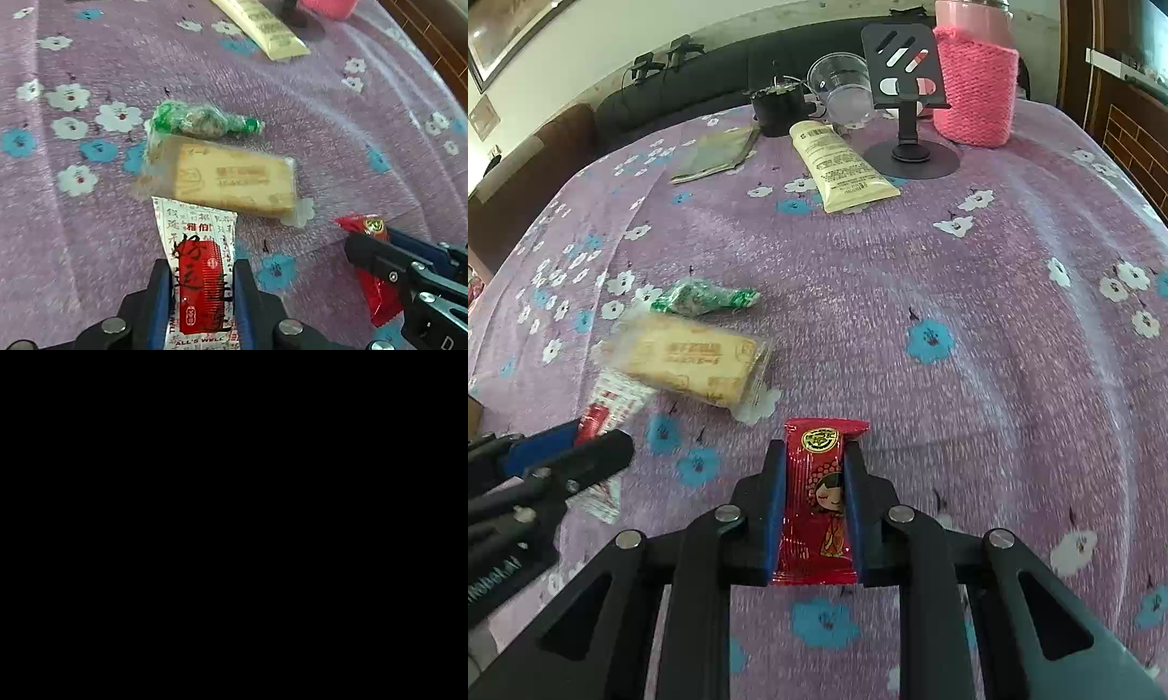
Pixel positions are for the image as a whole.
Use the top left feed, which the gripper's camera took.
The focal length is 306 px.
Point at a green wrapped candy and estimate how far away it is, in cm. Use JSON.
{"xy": [203, 122], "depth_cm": 16.8}
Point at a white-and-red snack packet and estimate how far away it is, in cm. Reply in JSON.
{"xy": [198, 233], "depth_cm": 11.9}
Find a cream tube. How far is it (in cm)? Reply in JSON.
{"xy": [253, 16], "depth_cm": 23.7}
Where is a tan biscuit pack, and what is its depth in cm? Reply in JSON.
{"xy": [232, 179], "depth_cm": 15.5}
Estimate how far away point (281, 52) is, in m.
0.23
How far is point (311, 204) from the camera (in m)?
0.17
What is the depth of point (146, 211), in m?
0.15
